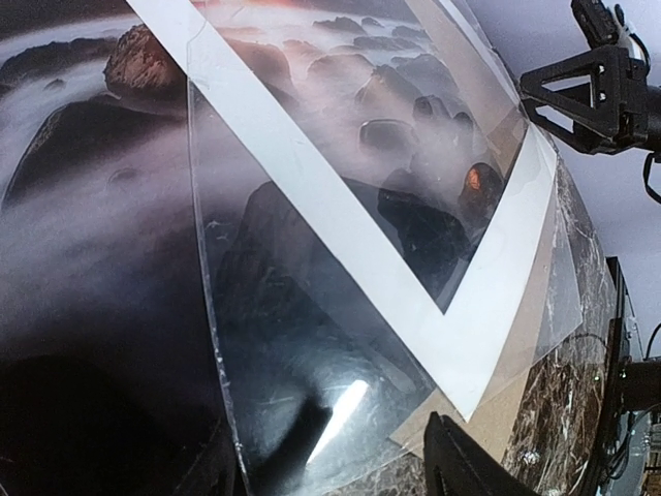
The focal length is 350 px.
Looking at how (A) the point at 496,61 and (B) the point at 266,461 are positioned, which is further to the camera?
(A) the point at 496,61

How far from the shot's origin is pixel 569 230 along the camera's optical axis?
0.970 ft

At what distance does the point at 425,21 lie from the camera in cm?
22.6

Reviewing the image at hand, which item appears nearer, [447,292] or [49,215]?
[49,215]

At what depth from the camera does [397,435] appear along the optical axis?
12.5 centimetres

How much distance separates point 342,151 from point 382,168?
0.022 meters

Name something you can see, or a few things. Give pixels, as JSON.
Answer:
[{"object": "clear sheet", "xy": [310, 341]}]

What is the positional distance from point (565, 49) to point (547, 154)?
0.166 meters

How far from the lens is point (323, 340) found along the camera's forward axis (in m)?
0.117

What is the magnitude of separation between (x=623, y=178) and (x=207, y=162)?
0.517 metres

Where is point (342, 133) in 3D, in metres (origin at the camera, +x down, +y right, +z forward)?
(-0.049, 0.009, 0.145)

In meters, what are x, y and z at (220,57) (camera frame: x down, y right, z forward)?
(-0.075, -0.039, 0.121)

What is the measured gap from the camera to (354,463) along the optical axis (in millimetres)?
112

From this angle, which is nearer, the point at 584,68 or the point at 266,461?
the point at 266,461

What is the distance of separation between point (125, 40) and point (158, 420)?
0.417ft

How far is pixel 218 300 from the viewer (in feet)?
0.333

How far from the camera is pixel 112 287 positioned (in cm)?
8.5

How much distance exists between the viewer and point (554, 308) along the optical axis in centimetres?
23.5
